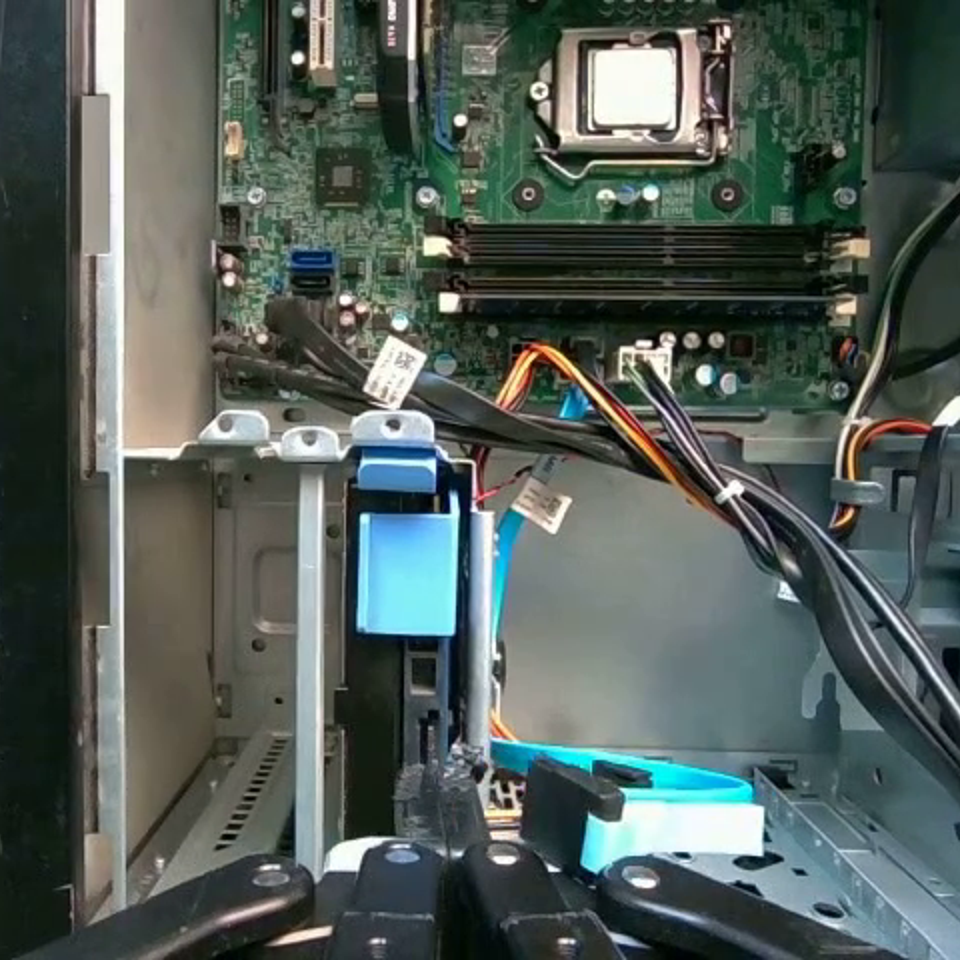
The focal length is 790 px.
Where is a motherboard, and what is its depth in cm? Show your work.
Position in the image: (617, 181)
Edge pixels: (219, 208), (861, 208)
Span in the image = 861 - 219 = 642 px
True span ≈ 24.2 cm
Distance from the camera = focal length × true span / span in the image = 790 × 24.2 / 642 = 29.8 cm
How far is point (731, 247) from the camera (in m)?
0.292
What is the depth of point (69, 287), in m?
0.154
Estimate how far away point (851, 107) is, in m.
0.295
